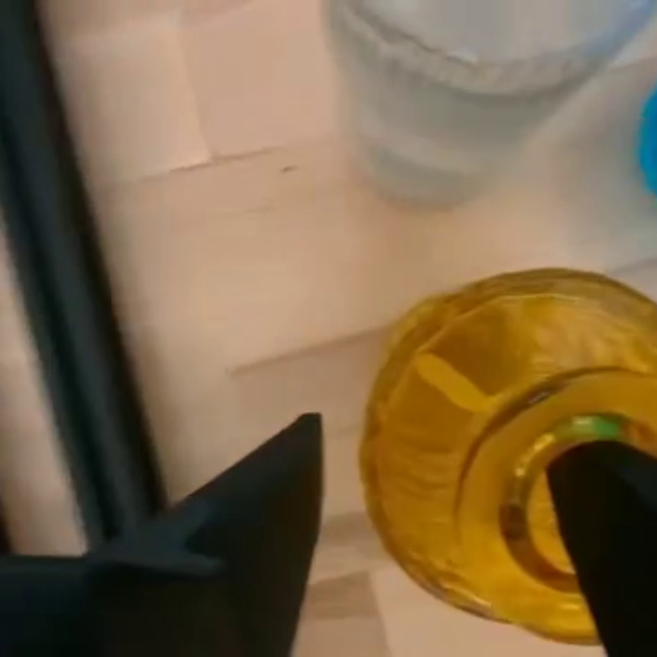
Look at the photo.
the amber vase @ (x=548, y=448) lateral side - Right
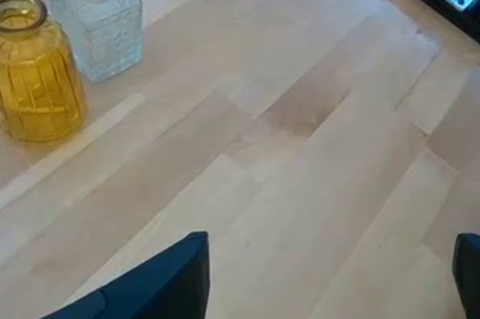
the amber vase @ (x=31, y=81) lateral side - Left
